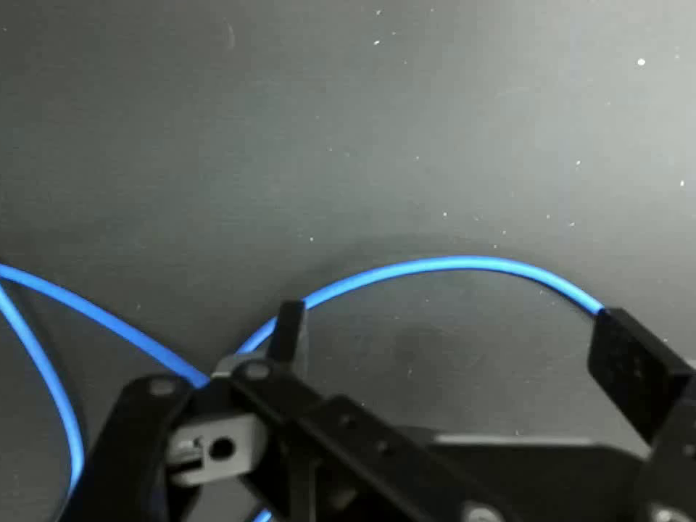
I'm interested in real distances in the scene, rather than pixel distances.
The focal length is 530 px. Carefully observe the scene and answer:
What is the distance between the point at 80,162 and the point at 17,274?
2.52 inches

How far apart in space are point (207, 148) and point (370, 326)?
0.117 meters

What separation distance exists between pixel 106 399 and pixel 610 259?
0.263 metres

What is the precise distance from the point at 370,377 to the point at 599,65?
0.183 metres

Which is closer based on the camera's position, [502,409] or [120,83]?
[120,83]

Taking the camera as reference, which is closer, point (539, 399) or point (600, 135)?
point (600, 135)

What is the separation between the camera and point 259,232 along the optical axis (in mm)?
259

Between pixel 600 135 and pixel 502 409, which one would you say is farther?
pixel 502 409

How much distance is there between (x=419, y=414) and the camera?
10.69 inches

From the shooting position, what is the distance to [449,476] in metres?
0.075

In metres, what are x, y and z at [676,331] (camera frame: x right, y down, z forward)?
(0.163, 0.035, 0.263)

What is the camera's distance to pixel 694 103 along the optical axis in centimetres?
24.5

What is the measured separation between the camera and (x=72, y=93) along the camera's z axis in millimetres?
251

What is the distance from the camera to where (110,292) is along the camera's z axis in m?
0.266

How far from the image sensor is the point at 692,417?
94 millimetres

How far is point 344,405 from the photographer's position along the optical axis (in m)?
0.096

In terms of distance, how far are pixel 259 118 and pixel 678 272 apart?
0.215 meters

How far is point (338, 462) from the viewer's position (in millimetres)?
83

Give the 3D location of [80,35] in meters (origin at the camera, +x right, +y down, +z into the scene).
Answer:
(-0.123, -0.104, 0.247)

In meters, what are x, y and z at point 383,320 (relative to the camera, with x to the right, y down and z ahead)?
(0.018, 0.029, 0.265)

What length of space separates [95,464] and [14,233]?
21.9 centimetres
